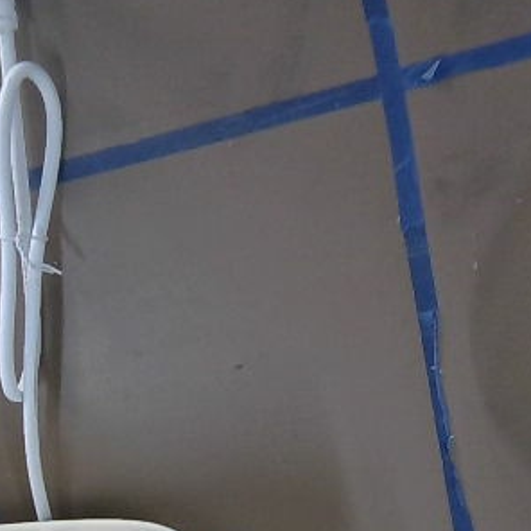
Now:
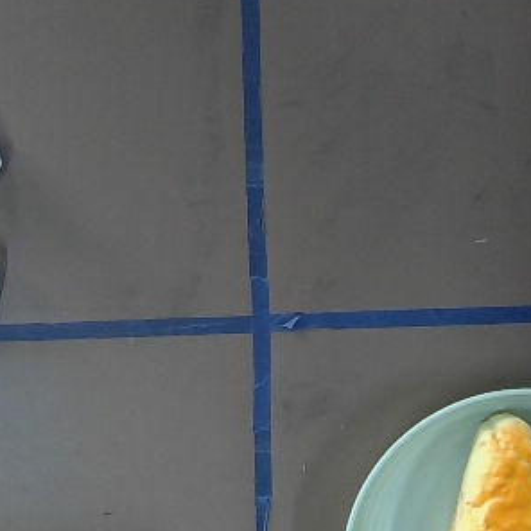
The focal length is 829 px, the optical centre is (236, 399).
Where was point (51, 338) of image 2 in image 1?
[133, 161]
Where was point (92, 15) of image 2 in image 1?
out of view
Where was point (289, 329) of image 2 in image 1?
[429, 81]
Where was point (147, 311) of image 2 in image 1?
[243, 100]
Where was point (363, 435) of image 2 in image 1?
out of view
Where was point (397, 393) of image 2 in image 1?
out of view
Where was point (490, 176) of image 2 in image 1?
out of view
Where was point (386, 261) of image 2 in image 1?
out of view
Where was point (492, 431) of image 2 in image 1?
out of view
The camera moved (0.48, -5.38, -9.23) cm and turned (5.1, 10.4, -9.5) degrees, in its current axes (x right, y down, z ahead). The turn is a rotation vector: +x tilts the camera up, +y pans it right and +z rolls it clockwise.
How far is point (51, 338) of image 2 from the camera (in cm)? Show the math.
Match in image 1: (133, 161)
Lens distortion: small
Corrected for the turn = (133, 161) rotated by (-5.1, -10.4, 9.5) degrees = (16, 206)
Disparity in y = 206 − 338 = -132 px
Pixels from centre = 206 − 399 = -193 px
Depth = (focal length × move down − pixels from centre × move ahead) ÷ disparity = (829 × (-5.38) − (-193) × (-9.23)) ÷ (-132) = (-4460.02 − 1781.39) ÷ (-132) = -6241.41 ÷ (-132) = 47.3 cm
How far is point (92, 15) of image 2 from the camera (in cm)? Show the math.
Match in image 1: out of view, so can't triangulate
Depth ≈ 44.5 cm
